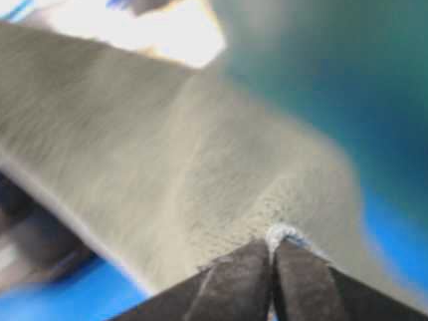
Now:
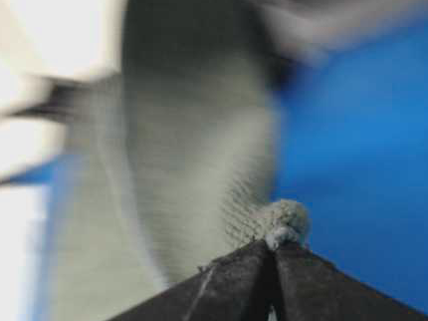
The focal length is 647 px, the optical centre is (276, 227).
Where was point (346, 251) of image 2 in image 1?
out of view
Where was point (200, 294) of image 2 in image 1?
on the gripper
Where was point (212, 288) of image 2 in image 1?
on the gripper
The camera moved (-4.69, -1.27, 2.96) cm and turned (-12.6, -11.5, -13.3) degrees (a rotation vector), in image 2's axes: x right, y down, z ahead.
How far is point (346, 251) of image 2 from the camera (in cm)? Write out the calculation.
In image 1: out of view, so can't triangulate
Depth by eye ~ 62.8 cm
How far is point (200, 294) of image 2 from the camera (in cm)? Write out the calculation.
In image 1: it moves with the camera, so can't triangulate
Depth by eye ~ 10.7 cm
